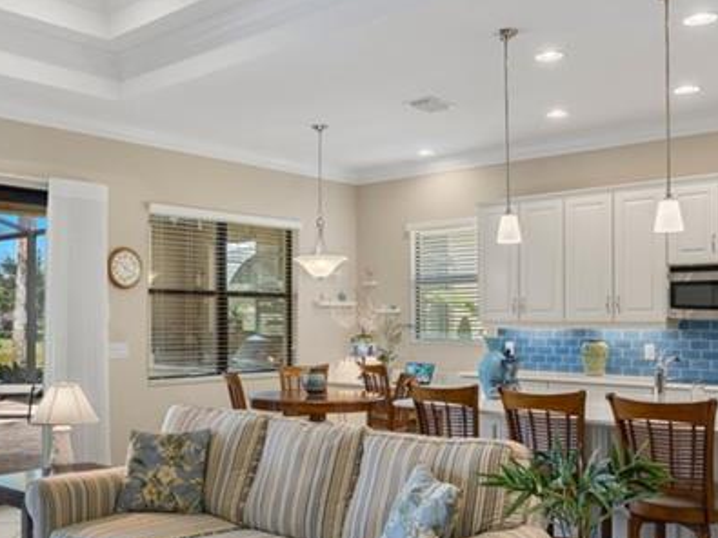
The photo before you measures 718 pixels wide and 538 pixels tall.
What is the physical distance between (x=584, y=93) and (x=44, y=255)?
13.0 ft

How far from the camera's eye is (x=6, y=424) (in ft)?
18.5

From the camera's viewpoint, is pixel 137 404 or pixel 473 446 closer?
pixel 473 446

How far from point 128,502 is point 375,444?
1.22m

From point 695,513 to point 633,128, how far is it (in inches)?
149

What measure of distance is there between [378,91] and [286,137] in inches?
59.2

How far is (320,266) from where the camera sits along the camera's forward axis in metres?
6.75

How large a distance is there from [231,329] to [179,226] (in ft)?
3.60

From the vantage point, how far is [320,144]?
23.4ft

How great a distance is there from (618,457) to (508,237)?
98.9 inches

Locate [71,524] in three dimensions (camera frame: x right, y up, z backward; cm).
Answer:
(-129, -114, -349)

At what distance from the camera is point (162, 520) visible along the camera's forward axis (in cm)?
350

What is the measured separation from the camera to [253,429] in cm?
376

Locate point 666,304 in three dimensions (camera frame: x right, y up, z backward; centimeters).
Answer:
(229, -29, -633)

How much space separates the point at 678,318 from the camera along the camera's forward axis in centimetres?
628

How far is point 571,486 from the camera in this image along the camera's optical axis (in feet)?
7.61

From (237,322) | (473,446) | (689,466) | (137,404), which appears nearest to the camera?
(473,446)

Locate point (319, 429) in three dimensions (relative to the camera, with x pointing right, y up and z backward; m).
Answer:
(-0.19, -0.71, -3.54)

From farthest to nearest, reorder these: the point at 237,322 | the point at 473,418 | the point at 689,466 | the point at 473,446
the point at 237,322
the point at 473,418
the point at 689,466
the point at 473,446

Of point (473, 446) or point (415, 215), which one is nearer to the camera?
point (473, 446)

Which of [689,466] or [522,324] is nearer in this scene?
[689,466]

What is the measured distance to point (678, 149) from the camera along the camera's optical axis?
6519 millimetres

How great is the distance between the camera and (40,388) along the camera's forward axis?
18.9 ft
